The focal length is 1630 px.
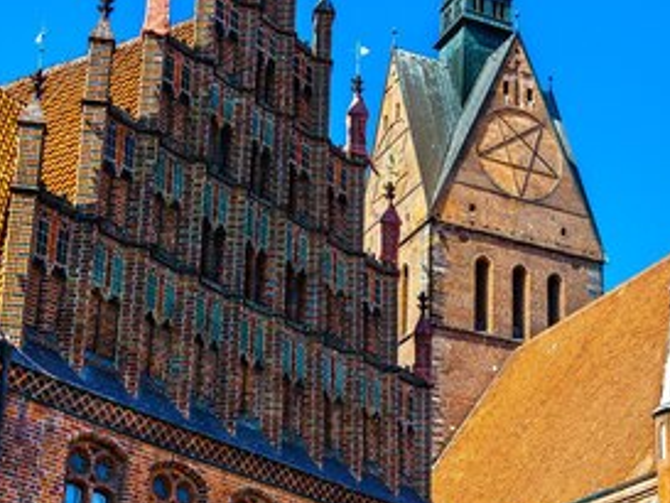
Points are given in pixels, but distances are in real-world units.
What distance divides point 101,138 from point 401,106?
1229 inches

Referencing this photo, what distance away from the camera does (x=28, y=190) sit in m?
21.1

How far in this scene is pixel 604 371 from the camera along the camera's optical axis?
3988 cm

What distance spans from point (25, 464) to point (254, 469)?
4.38m

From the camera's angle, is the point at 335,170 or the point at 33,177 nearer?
the point at 33,177

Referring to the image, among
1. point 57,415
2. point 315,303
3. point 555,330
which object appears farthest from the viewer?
point 555,330

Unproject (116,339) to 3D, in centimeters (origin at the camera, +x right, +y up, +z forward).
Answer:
(-292, -118, 2215)

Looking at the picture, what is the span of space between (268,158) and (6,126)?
4043 mm

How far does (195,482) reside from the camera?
22664 millimetres

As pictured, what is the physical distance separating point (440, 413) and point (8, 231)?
27804 millimetres

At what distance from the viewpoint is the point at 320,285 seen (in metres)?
26.2

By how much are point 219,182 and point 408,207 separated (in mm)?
26547

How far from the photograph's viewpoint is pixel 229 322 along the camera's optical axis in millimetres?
24014

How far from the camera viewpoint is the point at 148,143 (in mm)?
23269

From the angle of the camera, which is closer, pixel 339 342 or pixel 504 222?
pixel 339 342

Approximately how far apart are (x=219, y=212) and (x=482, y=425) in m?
22.4

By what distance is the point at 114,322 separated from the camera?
22247mm

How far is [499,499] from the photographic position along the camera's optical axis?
39527 mm

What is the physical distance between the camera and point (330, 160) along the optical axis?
27.2 metres

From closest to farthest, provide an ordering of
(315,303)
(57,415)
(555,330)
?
(57,415) → (315,303) → (555,330)

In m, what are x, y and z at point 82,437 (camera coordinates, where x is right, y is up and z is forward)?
(-3.20, -2.37, 21.07)

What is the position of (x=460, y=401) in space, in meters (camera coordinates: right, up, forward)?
(3.68, -4.41, 47.99)

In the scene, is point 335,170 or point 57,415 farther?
point 335,170
